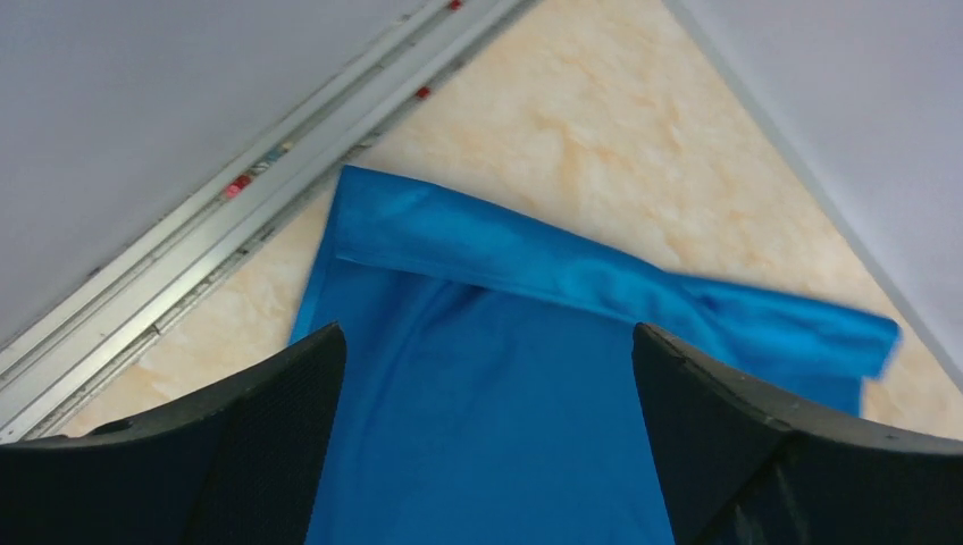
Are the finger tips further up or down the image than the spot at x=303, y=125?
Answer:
down
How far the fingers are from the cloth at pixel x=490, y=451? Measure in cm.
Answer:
19.9 centimeters
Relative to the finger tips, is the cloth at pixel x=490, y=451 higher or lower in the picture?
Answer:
lower
